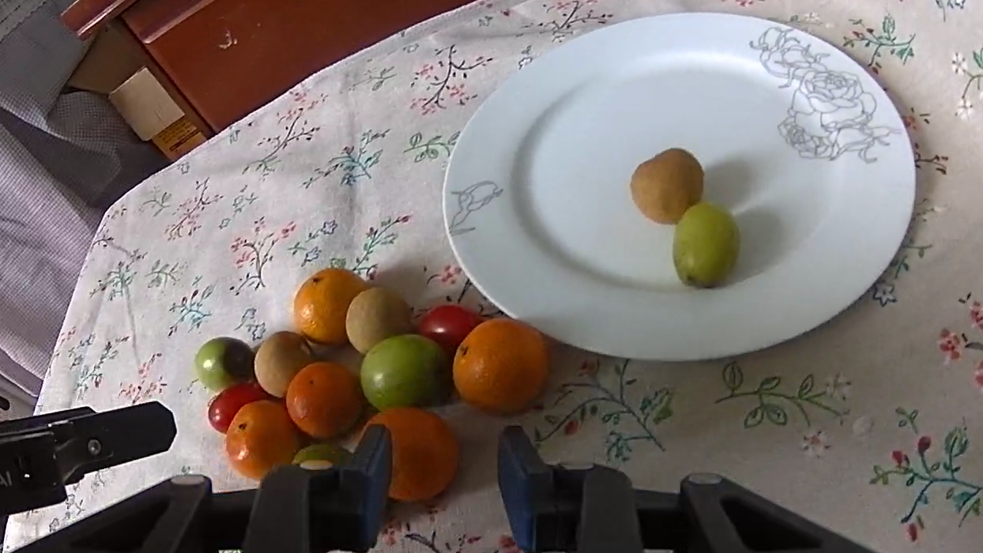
Before I do anything, I need to know how wide the orange fruit near (501, 360) is. Reply in plain English.
Answer:
The true width of the orange fruit near (501, 360) is 3.1 cm.
Tell me how far it is between the orange fruit near (501, 360) and the white plate near (800, 142). Reply in plain English.
Answer:
The distance from the orange fruit near (501, 360) to the white plate near (800, 142) is 15.9 cm.
please estimate depth for the white plate near (800, 142)
Reply in plain English.
Answer:
Measured from the camera, the white plate near (800, 142) is 20.8 cm away.
